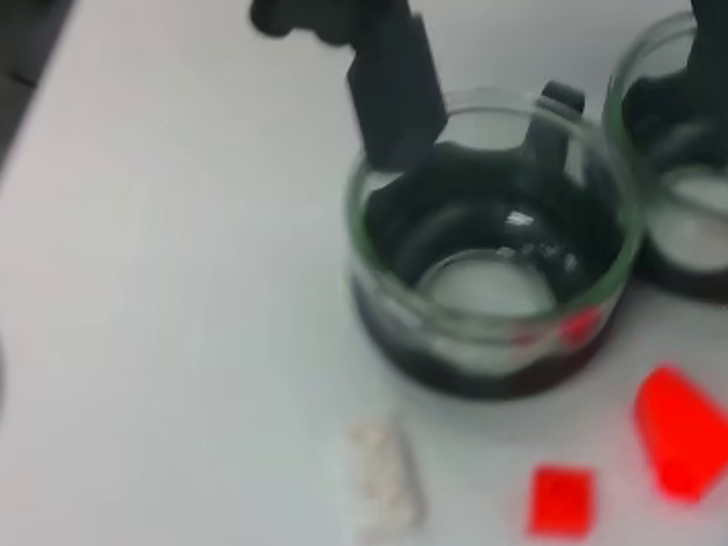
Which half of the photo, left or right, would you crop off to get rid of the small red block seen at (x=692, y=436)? right
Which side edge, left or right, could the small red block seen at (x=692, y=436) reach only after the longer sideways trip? left
